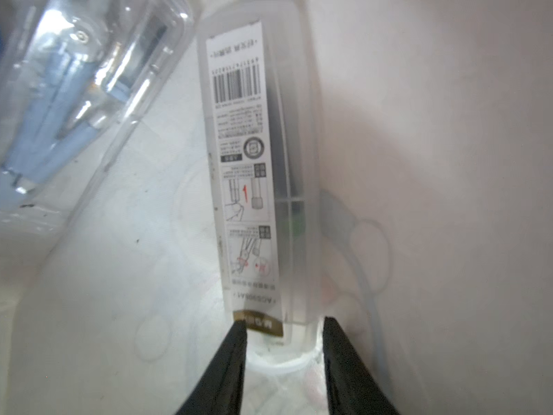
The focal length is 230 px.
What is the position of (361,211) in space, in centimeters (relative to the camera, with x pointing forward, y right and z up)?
(10.4, 3.8, -0.2)

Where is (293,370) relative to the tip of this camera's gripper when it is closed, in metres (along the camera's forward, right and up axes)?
(0.019, 0.008, -0.024)

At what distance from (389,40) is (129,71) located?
0.362 ft

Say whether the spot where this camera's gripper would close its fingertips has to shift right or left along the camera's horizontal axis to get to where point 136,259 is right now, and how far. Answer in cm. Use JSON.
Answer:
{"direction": "left", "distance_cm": 7.8}

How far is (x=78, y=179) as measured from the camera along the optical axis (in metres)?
0.123

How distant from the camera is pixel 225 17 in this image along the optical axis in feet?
0.318

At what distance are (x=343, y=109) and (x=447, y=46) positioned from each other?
0.040 meters

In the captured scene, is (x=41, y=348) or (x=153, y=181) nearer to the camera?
(x=153, y=181)

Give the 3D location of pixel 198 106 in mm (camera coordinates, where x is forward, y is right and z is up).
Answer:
(107, -36, 43)

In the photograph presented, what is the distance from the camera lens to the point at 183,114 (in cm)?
10.9

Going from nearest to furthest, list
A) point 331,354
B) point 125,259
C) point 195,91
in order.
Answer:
point 331,354 < point 195,91 < point 125,259

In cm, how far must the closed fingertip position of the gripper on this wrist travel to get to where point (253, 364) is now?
3.2

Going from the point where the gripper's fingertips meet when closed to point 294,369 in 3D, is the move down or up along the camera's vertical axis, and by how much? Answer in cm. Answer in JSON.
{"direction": "down", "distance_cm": 2.4}

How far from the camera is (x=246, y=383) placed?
117mm

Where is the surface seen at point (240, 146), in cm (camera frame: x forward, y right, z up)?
(9.5, -1.5, 2.3)

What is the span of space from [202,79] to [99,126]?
2.30 inches

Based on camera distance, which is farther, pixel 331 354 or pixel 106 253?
pixel 106 253

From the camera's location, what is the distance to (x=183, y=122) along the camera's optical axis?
110 mm

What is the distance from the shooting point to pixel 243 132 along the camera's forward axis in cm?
9.4

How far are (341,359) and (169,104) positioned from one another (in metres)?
0.120

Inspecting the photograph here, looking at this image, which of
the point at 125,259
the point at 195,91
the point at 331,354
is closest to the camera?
the point at 331,354

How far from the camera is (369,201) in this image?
102mm

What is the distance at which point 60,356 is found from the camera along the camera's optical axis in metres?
0.152

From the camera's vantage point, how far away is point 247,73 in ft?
0.290

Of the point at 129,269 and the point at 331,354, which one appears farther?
the point at 129,269

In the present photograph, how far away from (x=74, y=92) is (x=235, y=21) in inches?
3.18

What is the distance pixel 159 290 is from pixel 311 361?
3.43 inches
